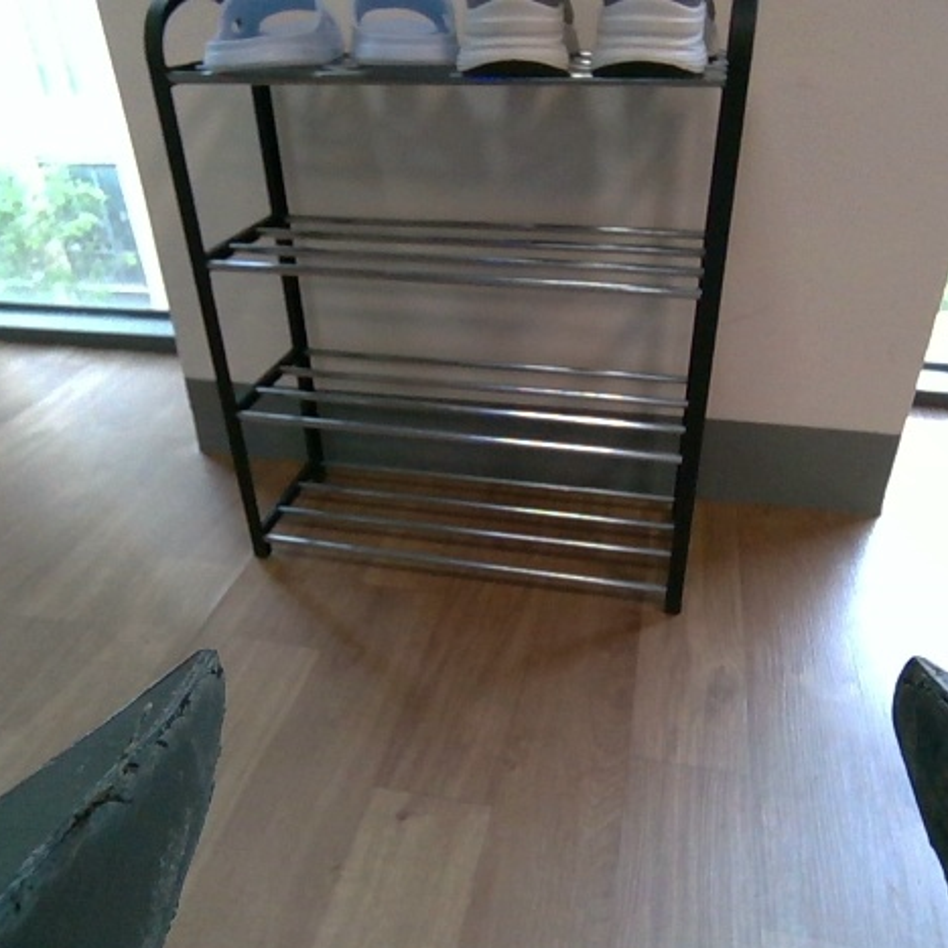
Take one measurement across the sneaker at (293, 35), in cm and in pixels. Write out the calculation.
Real span ≈ 10.5 cm
Edge pixels: (216, 35), (340, 35)
Apparent span = 340 − 216 = 124 px
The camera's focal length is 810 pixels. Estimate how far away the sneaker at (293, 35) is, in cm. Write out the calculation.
Depth = focal length × real span / apparent span = 810 × 10.5 / 124 = 68.6 cm
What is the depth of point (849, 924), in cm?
59.2
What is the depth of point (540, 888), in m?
0.628
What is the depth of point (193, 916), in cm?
62.4
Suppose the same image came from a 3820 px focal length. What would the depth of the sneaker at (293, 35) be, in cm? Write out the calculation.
Depth = focal length × real span / apparent span = 3820 × 10.5 / 124 = 323.5 cm
